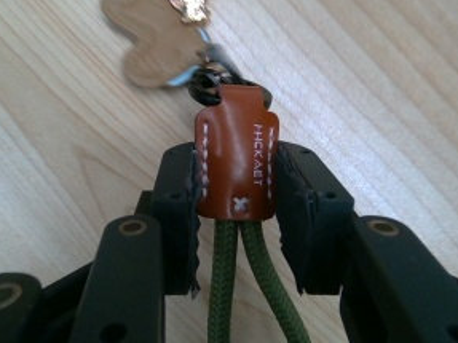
Q: Asked to hand over the right-hand one of the two as seen in the picture, which would you give, the tan animal-shaped tag near (163, 58) or the tan leather charm near (236, 125)?
A: the tan leather charm
Q: To keep a tool well away from the tan animal-shaped tag near (163, 58), on which side of the tan leather charm near (236, 125) should it wait, right or left in the image?
A: right
Q: If y grows downward from the top of the photo, does the tan leather charm near (236, 125) have a smaller y than the tan animal-shaped tag near (163, 58)?
A: no
